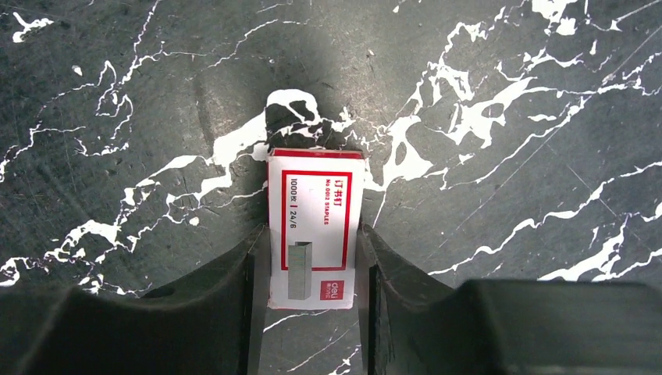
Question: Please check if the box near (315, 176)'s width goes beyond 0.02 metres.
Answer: Yes.

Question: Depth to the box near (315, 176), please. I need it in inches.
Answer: 5.1 inches from the camera.

